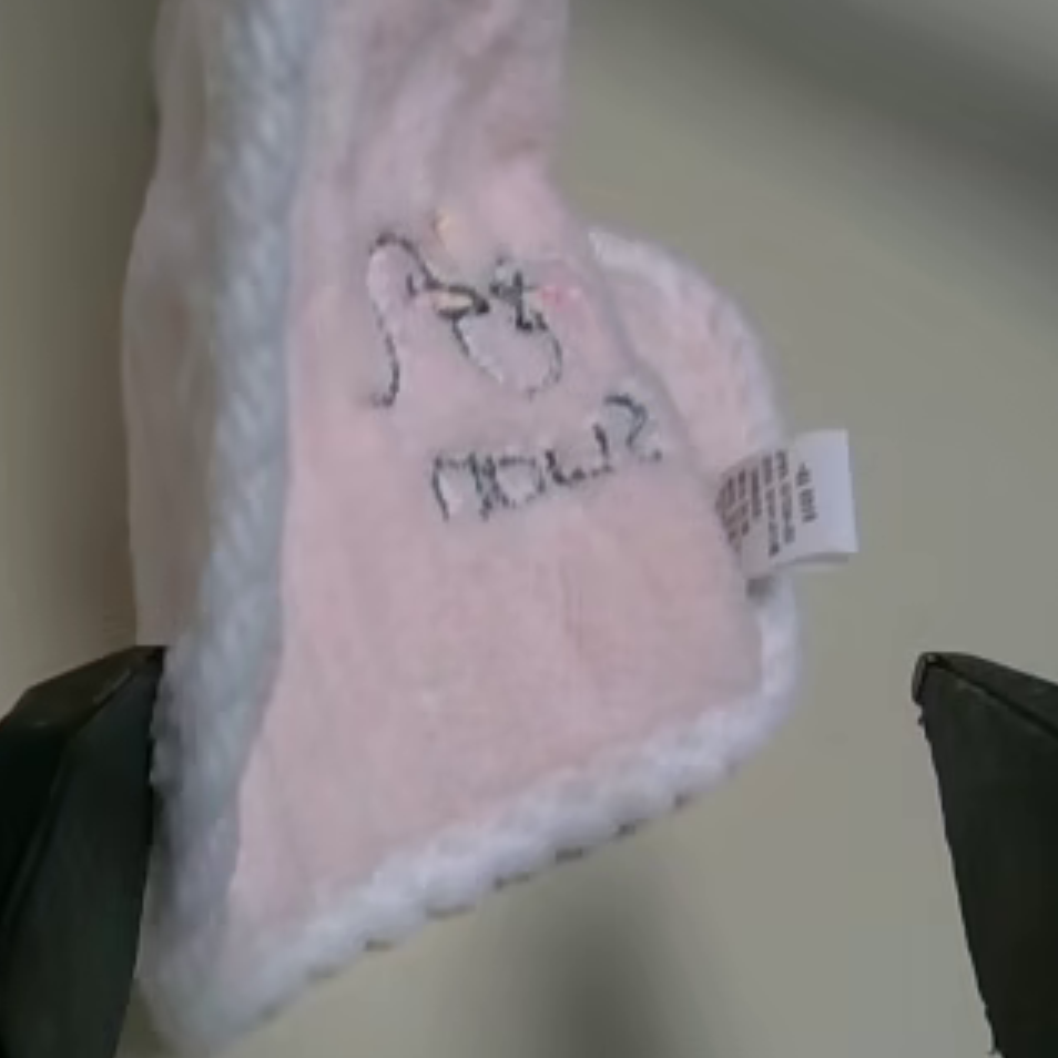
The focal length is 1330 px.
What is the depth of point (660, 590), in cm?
20.8
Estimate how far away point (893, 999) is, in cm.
19.2
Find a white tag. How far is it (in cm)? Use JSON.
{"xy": [790, 490], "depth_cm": 21.5}
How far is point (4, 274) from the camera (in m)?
0.237
